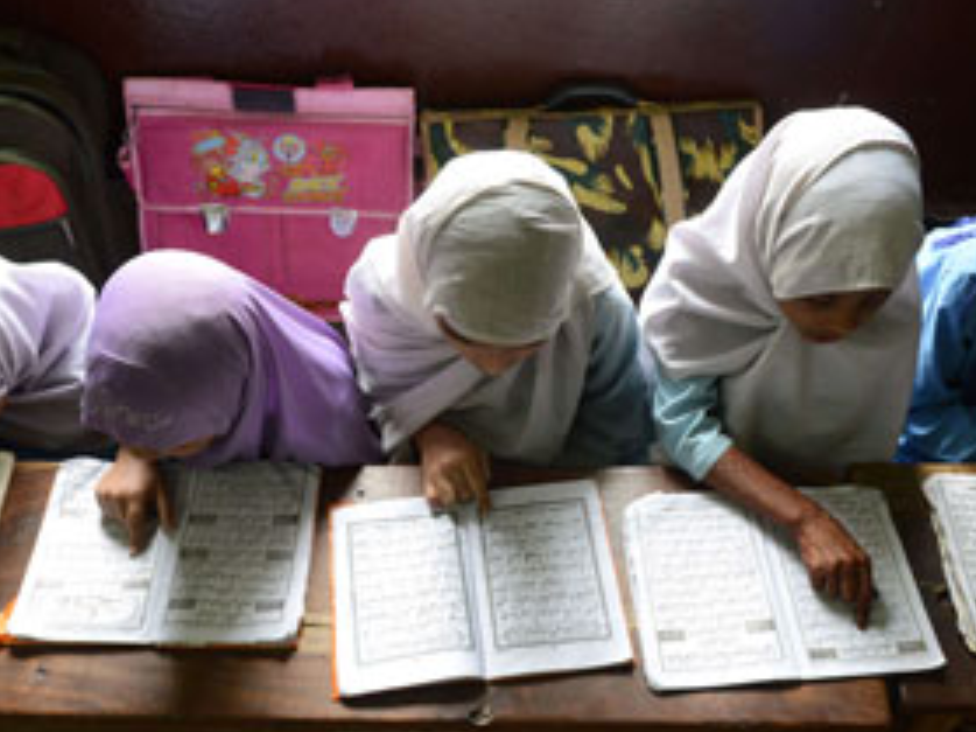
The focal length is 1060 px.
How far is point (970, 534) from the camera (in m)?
0.927
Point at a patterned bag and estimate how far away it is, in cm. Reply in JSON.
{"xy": [613, 159], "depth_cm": 145.4}
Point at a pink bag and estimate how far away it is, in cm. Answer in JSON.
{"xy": [271, 176], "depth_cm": 144.0}
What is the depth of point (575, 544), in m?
0.913
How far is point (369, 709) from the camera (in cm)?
83.5
